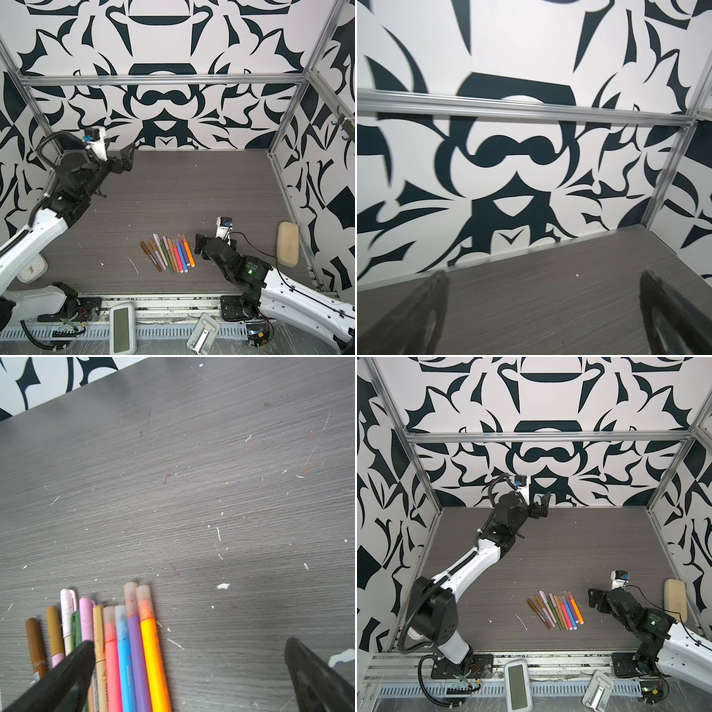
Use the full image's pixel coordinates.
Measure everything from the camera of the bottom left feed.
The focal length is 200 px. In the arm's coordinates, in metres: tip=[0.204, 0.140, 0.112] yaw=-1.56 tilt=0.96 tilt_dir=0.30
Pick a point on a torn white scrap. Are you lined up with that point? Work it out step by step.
Torn white scrap: at (351, 656)
Spot straight below the gripper: (234, 641)
Error right in the picture ~ 0.091 m
Error up in the picture ~ -0.010 m
Picture right, in the arm's axes = (cos(yaw), sin(yaw)) = (cos(-1.56), sin(-1.56)) = (0.011, -1.000)
Picture up, in the arm's axes = (-sin(yaw), cos(yaw)) = (1.000, 0.011)
Move = error right * picture right + error up * picture up = 0.091 * (0.011, -1.000) + (-0.010) * (1.000, 0.011) = (-0.009, -0.091) m
Target = tip + move = (0.204, 0.140) + (-0.009, -0.091) = (0.195, 0.049) m
Length of the move = sqrt((-0.009)**2 + (-0.091)**2) = 0.091 m
Lined up (within 0.02 m)? 0.091 >= 0.02, so no
